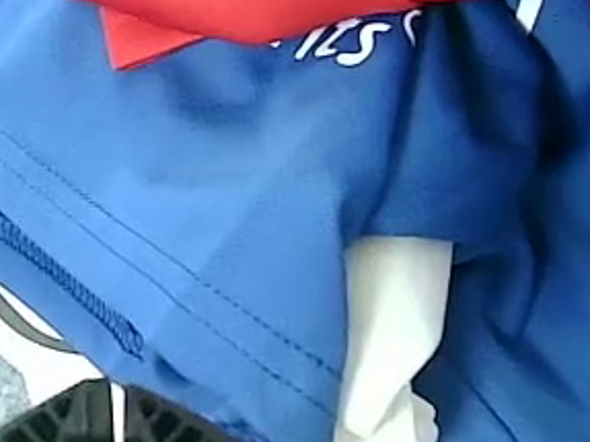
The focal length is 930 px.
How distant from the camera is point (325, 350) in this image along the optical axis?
0.179m

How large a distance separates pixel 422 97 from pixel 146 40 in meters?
0.073

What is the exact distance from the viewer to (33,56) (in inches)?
9.70

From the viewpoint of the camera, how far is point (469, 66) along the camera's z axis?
0.226m

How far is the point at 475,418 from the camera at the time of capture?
23.7 centimetres

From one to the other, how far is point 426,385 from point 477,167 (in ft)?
0.207

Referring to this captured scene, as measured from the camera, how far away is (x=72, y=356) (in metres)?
0.243

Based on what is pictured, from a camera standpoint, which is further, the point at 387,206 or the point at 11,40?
the point at 11,40

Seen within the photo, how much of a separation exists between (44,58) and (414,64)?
10.0cm

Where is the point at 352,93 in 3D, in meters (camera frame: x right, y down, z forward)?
(0.012, -0.027, 0.202)

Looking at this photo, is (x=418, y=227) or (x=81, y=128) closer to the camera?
(x=418, y=227)

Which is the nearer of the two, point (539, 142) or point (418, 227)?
point (418, 227)

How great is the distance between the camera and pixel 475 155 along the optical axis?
20.4 centimetres

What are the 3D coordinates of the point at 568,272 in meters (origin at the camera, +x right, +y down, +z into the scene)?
(0.069, 0.013, 0.249)

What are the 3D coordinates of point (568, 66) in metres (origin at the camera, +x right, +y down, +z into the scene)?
(0.067, -0.038, 0.242)

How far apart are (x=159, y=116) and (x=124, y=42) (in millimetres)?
22

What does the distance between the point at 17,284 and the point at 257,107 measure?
0.285ft

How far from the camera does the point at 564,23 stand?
23.9 cm

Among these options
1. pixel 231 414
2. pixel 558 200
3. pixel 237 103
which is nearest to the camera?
pixel 231 414

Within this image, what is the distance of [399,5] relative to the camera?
208 millimetres

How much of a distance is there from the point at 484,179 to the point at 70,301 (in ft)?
0.369

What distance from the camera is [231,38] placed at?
0.210 m

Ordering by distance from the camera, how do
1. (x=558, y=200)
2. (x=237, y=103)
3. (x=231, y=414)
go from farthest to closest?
1. (x=558, y=200)
2. (x=237, y=103)
3. (x=231, y=414)
